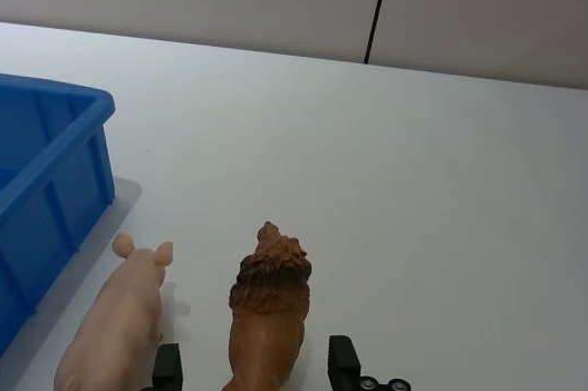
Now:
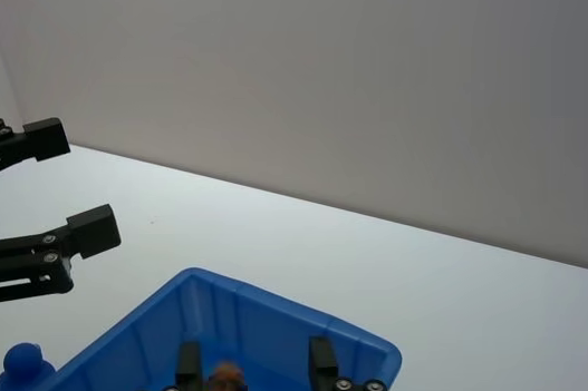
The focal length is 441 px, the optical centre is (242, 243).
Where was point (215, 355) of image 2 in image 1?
out of view
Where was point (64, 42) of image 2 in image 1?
out of view
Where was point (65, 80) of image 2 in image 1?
out of view
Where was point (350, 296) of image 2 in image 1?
hidden
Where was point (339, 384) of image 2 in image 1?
on the gripper
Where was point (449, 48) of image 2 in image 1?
out of view
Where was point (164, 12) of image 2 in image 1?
out of view
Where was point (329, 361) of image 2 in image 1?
on the gripper
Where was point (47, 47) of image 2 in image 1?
out of view
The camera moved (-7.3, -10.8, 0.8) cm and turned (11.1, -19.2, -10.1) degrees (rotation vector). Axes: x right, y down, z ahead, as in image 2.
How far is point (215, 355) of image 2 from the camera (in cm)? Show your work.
Same point in image 1: out of view, so can't triangulate
Depth by eye ≈ 36.5 cm
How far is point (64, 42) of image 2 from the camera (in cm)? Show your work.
Same point in image 1: out of view, so can't triangulate
Depth by eye ≈ 68.2 cm
